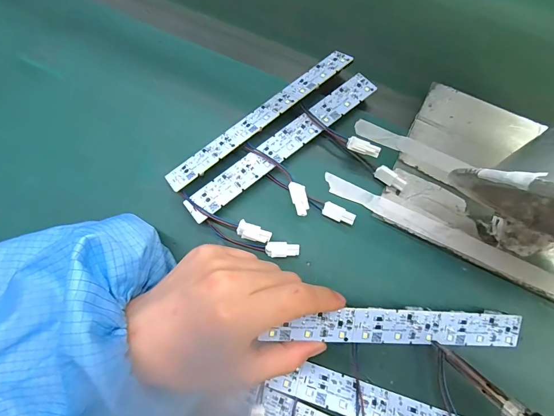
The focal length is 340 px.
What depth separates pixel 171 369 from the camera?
201 mm

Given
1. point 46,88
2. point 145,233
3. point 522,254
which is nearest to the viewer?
point 145,233

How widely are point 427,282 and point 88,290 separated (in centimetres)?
23.9

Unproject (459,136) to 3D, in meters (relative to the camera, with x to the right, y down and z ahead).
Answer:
(0.160, -0.063, 0.295)

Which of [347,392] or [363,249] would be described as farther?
[363,249]

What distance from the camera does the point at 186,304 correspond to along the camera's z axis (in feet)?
0.646

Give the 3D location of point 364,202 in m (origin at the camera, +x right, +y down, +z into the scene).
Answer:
(0.073, -0.005, 0.281)

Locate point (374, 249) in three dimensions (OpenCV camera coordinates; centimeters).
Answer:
(7.9, 3.3, 27.2)

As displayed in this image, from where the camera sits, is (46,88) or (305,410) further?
(46,88)

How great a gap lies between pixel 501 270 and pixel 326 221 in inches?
5.51

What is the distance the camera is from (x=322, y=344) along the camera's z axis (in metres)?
0.227

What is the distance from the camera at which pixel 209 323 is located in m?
0.185

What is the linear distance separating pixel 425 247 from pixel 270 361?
15.2cm

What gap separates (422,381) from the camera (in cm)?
25.4

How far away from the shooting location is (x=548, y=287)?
10.26 inches

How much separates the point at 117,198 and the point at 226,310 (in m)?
0.709

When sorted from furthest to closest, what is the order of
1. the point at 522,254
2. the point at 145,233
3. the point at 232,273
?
the point at 522,254 > the point at 145,233 > the point at 232,273

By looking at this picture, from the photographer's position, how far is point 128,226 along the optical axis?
9.15 inches

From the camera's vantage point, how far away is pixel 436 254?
10.68 inches

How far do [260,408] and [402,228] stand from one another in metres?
0.169

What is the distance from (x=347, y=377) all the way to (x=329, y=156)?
0.173 m

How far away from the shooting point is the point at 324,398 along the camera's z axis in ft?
0.781

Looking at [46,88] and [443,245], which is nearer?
[443,245]
